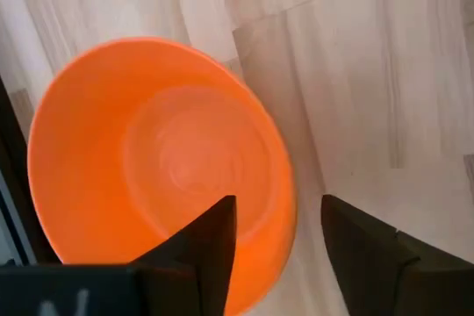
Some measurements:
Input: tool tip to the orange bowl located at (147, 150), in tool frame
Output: About 7 centimeters to the left, 1 centimeter up and 5 centimeters forward.
